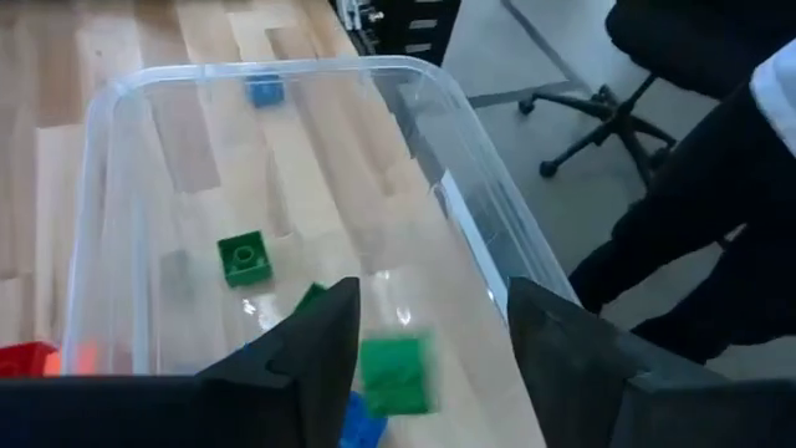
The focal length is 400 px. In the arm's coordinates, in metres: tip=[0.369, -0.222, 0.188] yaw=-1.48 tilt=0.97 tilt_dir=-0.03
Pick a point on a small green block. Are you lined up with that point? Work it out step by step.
Small green block: pixel (241, 249)
Going straight down, the gripper lands at: (371, 419)
Error right in the image ≈ -0.101 m
Error up in the image ≈ 0.109 m
Image right, in the arm's axes = (cos(yaw), sin(yaw)) = (cos(-1.48), sin(-1.48)) = (0.091, -0.996)
Image up, in the arm's axes = (-sin(yaw), cos(yaw)) = (0.996, 0.091)
Move = error right · image right + error up · image up = -0.101 · (0.091, -0.996) + 0.109 · (0.996, 0.091) = (0.099, 0.111) m
Target = tip + move = (0.369, -0.222) + (0.099, 0.111) = (0.468, -0.111) m
Distance to move = √(0.099² + 0.111²) = 0.149 m
Lined up (within 0.02 m)? 0.149 ≥ 0.02, so no
